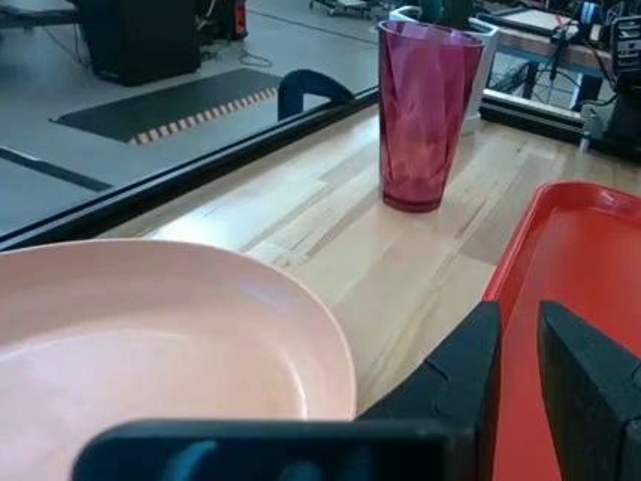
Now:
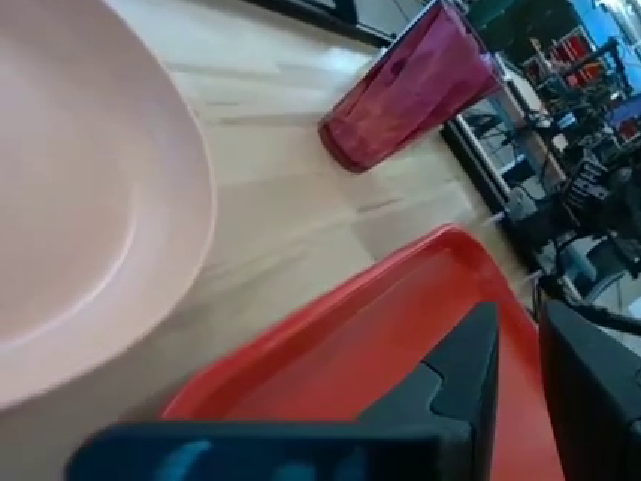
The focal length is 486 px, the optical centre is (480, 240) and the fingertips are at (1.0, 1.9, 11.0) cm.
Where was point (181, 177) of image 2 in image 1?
[304, 317]
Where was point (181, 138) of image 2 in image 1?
[285, 290]
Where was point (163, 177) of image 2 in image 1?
[294, 326]
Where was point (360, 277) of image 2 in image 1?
[492, 284]
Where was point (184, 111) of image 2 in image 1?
[272, 270]
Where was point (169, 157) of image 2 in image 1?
[288, 309]
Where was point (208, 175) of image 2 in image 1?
[316, 301]
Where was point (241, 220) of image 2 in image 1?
[371, 313]
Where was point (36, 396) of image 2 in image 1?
out of view
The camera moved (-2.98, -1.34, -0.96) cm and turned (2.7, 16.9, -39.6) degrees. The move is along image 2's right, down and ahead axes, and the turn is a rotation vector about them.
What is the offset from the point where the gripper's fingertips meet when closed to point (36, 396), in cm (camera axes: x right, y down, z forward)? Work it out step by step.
Same point in image 1: out of view, so can't triangulate
Depth ≈ 15.8 cm
Right of the camera ≈ -14.6 cm
Down from the camera ≈ 5.1 cm
From the fingertips = (right, down, depth) - fingertips = (-14.6, 5.1, 15.8) - (1.0, 1.9, 11.0) = (-15.6, 3.2, 4.8) cm
Is that point where the fingertips would close? no
